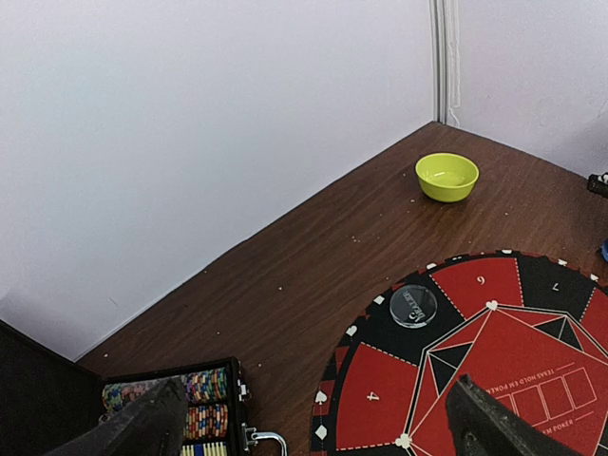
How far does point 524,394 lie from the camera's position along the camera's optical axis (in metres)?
0.276

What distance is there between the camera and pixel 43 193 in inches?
12.46

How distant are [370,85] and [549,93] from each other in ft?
1.373

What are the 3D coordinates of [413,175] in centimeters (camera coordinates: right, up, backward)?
(20.1, 12.5, -61.2)

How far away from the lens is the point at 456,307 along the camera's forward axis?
38.1cm

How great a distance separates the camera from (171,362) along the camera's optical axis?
396mm

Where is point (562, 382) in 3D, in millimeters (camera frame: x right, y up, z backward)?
(292, -169, -269)

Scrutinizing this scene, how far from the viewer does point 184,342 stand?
41.9 centimetres

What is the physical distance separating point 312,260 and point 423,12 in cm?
64.1

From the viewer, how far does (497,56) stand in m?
0.582

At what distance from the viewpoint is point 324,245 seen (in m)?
0.513

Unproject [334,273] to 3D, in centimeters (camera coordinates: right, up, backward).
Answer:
(3.2, -5.2, -46.7)

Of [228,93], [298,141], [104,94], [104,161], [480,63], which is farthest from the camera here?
[480,63]

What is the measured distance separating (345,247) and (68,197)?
1.372 feet

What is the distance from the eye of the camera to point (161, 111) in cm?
38.4

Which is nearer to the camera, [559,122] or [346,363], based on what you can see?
[346,363]

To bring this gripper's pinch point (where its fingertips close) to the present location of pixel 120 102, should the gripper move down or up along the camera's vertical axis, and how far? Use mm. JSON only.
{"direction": "up", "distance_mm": 230}

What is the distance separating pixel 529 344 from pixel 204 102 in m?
0.544

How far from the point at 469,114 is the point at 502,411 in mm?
853

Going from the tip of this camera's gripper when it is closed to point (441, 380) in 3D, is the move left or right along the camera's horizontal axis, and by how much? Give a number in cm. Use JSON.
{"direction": "right", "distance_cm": 14.4}

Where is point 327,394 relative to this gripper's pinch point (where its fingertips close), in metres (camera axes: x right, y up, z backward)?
(0.015, -0.125, -0.239)

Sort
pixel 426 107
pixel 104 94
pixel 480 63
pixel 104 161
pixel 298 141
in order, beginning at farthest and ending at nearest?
pixel 426 107 → pixel 480 63 → pixel 298 141 → pixel 104 161 → pixel 104 94

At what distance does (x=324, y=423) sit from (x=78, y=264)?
402 millimetres

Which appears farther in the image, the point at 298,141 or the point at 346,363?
the point at 298,141

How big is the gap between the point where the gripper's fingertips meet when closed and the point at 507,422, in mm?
58

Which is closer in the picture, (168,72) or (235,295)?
(168,72)

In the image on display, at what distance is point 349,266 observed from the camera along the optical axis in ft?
1.543
